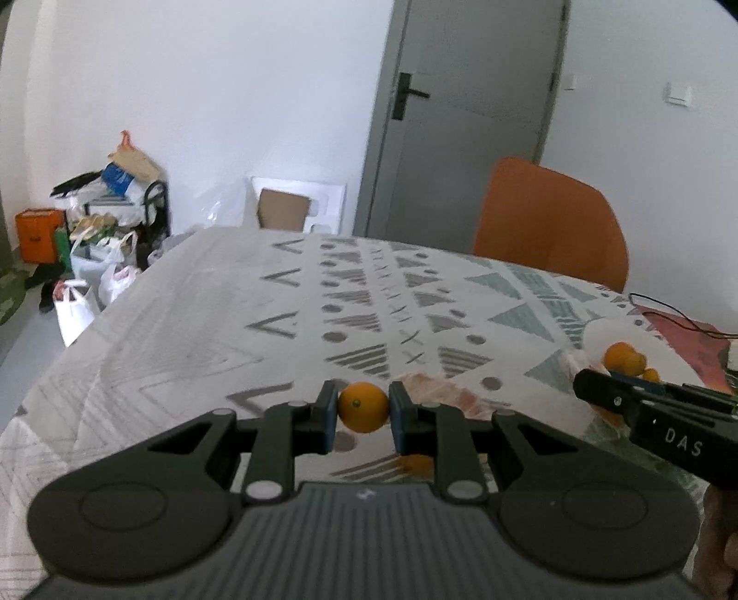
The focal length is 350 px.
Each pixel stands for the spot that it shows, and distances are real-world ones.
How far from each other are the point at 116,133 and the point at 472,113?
6.150ft

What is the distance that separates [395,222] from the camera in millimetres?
1707

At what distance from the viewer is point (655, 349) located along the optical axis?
0.31 metres

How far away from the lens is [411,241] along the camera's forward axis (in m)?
1.77

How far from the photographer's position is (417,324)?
1.023ft

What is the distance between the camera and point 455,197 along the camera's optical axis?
5.385 feet

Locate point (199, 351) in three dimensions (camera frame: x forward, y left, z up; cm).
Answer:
(24.2, 12.9, -3.3)

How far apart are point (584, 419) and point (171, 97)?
1939 millimetres

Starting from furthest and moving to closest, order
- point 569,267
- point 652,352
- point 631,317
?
point 569,267, point 631,317, point 652,352

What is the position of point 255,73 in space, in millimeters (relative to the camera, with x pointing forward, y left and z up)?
(1274, 519, 1107)

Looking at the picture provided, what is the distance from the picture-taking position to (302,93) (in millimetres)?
1350

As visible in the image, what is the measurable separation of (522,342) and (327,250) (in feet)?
0.85

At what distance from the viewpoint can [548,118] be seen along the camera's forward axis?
4.602 ft

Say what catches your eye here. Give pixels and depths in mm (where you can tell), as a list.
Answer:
- black cable (669, 314)
- grey door (466, 116): 1426 mm
- patterned tablecloth (194, 323): 269 mm
- small round orange fruit (363, 406): 131 mm

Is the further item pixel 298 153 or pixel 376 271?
pixel 298 153

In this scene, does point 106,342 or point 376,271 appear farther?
point 376,271

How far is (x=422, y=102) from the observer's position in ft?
4.56

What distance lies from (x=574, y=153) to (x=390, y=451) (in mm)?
1637
